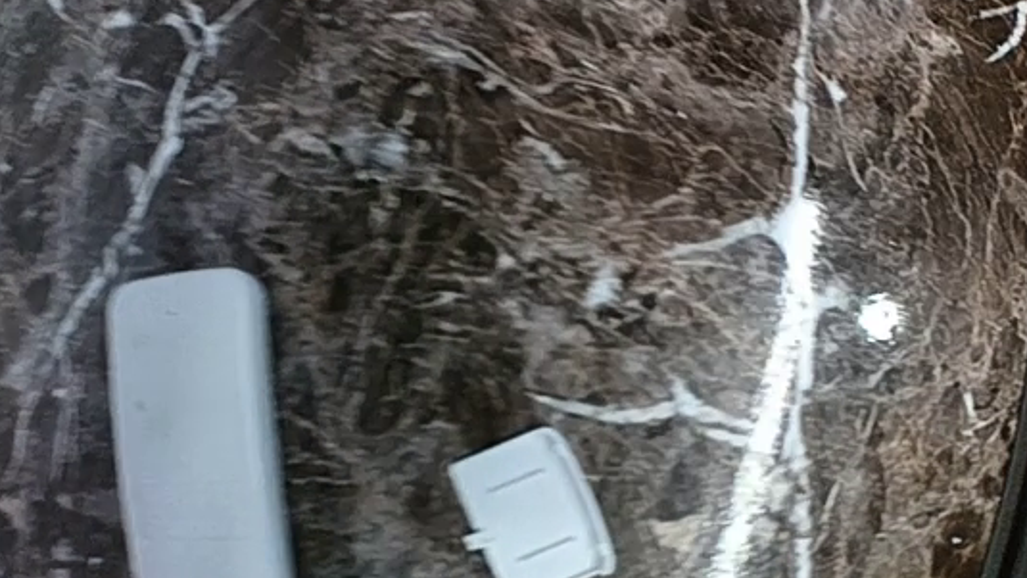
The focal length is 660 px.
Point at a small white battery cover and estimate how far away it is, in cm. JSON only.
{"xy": [525, 494], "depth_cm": 19.4}
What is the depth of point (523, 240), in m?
0.203
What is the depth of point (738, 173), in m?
0.203
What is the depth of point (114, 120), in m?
0.214
